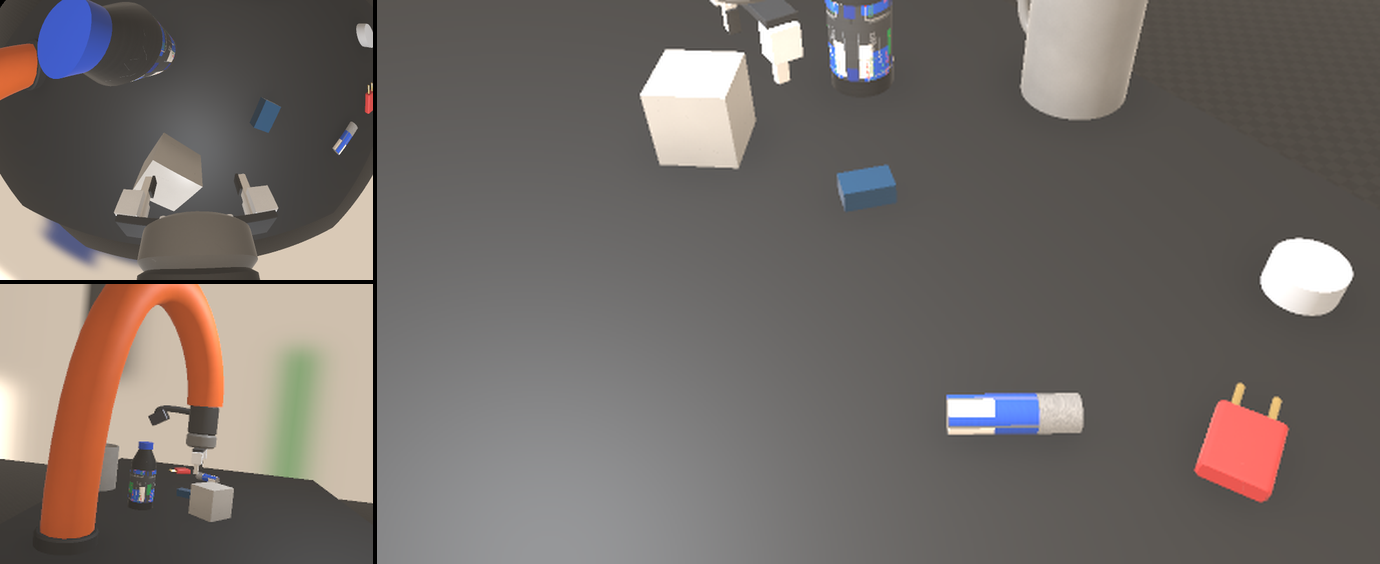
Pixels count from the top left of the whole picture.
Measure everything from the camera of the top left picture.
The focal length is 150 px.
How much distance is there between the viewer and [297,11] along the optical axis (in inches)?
3.85

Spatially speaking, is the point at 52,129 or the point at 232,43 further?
the point at 52,129

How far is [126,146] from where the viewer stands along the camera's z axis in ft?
0.67

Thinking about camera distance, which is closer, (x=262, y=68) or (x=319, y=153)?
(x=262, y=68)

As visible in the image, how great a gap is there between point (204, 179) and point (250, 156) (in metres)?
0.08

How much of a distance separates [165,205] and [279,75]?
0.22 metres

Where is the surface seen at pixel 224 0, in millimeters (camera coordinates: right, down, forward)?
(39, -156, 108)

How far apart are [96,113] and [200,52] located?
158 mm

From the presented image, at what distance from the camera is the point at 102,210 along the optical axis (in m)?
0.30

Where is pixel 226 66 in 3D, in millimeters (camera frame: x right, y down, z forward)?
(45, -83, 148)

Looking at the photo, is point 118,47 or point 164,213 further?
point 164,213

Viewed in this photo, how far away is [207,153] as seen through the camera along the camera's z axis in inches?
8.05

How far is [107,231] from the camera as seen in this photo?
37.1cm

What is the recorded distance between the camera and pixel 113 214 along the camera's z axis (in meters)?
0.30

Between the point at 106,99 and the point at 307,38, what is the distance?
11.05 inches

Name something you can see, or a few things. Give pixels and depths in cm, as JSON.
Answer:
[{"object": "bottle", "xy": [93, 39], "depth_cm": 3.2}, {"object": "block", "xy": [264, 115], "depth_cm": 15.6}, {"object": "battery", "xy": [345, 138], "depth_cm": 15.9}]

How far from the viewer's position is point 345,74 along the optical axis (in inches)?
4.78

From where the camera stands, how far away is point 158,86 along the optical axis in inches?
6.42
